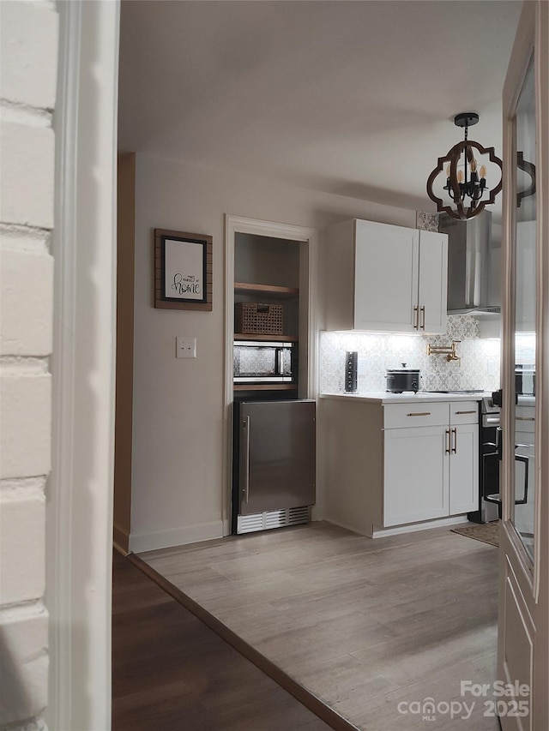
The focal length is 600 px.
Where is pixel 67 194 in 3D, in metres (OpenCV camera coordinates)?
(-0.16, -0.14, 0.47)

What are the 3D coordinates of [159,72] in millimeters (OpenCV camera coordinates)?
(-525, -1335, 2729)

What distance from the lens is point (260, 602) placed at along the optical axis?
9.71ft

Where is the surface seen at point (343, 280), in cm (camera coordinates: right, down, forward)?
(51, -63, 447)

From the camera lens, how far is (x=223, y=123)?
10.8 ft

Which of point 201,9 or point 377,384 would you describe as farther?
point 377,384

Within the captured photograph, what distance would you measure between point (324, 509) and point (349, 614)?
71.0 inches

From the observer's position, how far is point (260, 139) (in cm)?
353

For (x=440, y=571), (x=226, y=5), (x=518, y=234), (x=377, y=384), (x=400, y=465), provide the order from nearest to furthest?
(x=518, y=234)
(x=226, y=5)
(x=440, y=571)
(x=400, y=465)
(x=377, y=384)

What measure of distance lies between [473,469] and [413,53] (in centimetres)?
305

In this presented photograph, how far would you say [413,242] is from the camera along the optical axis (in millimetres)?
4672

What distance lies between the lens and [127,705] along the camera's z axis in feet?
6.79

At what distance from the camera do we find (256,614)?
2803mm

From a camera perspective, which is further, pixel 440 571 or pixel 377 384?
pixel 377 384

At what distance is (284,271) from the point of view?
5.01 m

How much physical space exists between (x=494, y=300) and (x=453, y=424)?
5.05 ft

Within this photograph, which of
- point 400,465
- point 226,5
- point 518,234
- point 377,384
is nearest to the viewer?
point 518,234

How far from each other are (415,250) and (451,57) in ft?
7.20

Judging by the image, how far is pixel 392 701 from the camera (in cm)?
208

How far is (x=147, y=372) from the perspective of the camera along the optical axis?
12.4 ft

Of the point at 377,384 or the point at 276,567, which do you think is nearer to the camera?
the point at 276,567

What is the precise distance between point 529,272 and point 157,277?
2695mm

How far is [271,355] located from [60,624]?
4.08 metres
